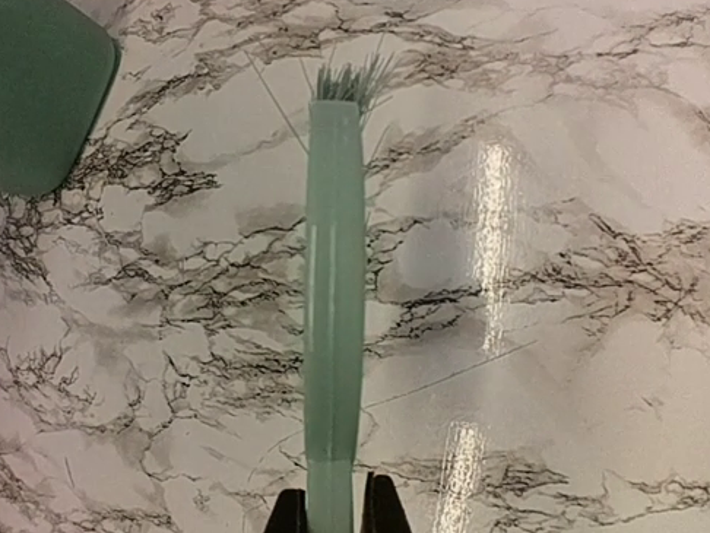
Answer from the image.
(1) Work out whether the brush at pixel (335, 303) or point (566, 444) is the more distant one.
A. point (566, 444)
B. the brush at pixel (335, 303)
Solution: A.
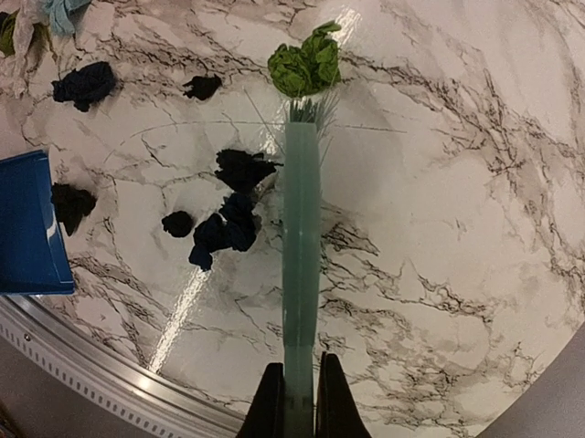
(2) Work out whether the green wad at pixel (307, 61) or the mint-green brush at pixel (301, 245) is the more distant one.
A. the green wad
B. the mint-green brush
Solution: A.
